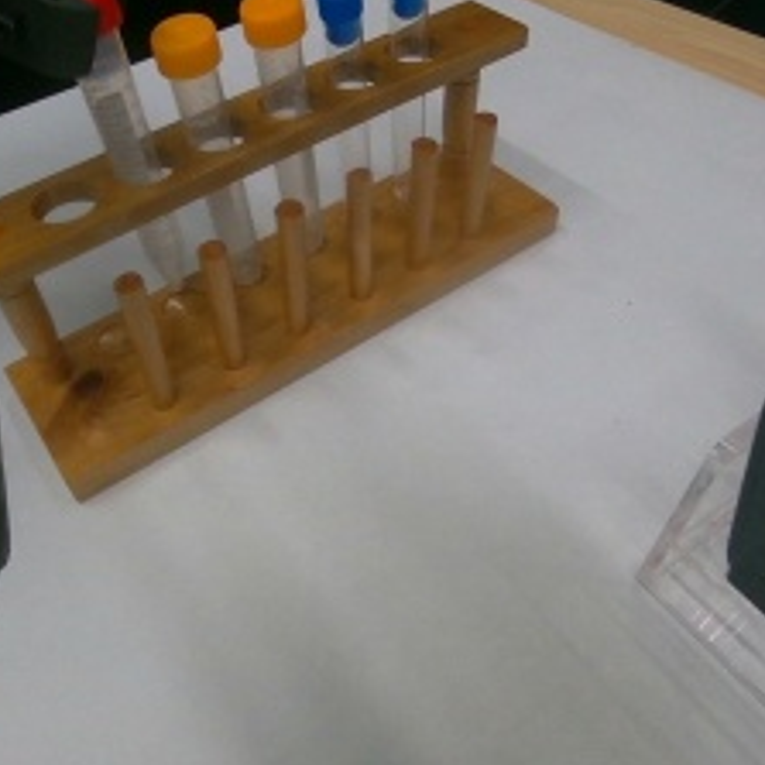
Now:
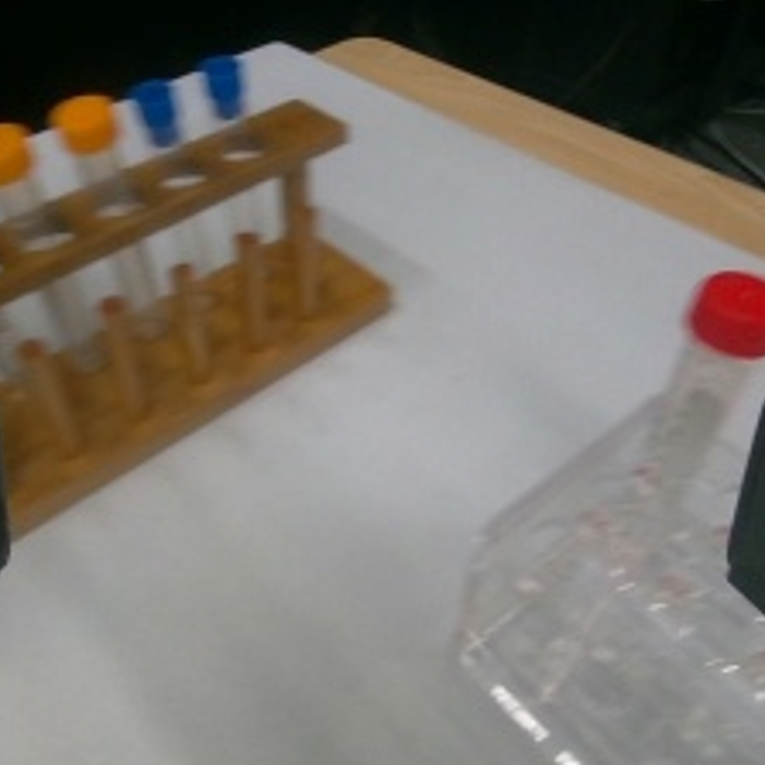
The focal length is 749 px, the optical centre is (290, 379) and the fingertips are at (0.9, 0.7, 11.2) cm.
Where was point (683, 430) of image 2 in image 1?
out of view
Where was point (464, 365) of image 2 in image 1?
[636, 290]
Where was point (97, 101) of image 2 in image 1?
out of view
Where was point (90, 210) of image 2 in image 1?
[264, 112]
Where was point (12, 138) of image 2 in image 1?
[203, 30]
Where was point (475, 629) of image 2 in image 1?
[679, 552]
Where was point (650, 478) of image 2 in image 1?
out of view
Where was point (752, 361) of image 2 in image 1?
out of view
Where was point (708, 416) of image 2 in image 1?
out of view
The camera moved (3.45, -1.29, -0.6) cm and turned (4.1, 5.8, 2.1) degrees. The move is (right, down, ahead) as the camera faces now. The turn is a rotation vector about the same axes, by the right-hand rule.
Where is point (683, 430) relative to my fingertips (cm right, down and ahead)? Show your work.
Match in image 1: out of view, so can't triangulate
Estimated depth ≈ 19.7 cm
Right of the camera = (x − centre x) × depth ÷ focal length = (683 − 290) × 19.7 ÷ 749 = 10.3 cm
Down from the camera = (y − centre y) × depth ÷ focal length = (430 − 379) × 19.7 ÷ 749 = 1.3 cm
Offset = (right, down, depth) − fingertips = (10.3, 1.3, 19.7) − (0.9, 0.7, 11.2) = (9.4, 0.6, 8.5) cm
Is that point where the fingertips would close? no
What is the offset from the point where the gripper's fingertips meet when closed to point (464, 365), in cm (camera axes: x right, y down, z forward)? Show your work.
Match in image 1: (636, 290)
Lens distortion: small
With the camera's turn undone = (636, 290) rotated by (-4.1, -5.8, -2.1) degrees = (544, 336)
Disparity in x = 544 − 464 = 80 px
Pixels from centre = 544 − 290 = 254 px
Depth = (focal length × move right − pixels from centre × move ahead) ÷ disparity = (749 × 3.45 − 254 × (-0.6)) ÷ 80 = (2584.05 − (-152.4)) ÷ 80 = 2736.45 ÷ 80 = 34.2 cm
Right of the camera = (x − centre x) × depth ÷ focal length = (464 − 290) × 34.2 ÷ 749 = 7.9 cm
Down from the camera = (y − centre y) × depth ÷ focal length = (365 − 379) × 34.2 ÷ 749 = -0.6 cm
Offset = (right, down, depth) − fingertips = (7.9, -0.6, 34.2) − (0.9, 0.7, 11.2) = (7.0, -1.3, 23.0) cm
Is that point where the fingertips would close? no
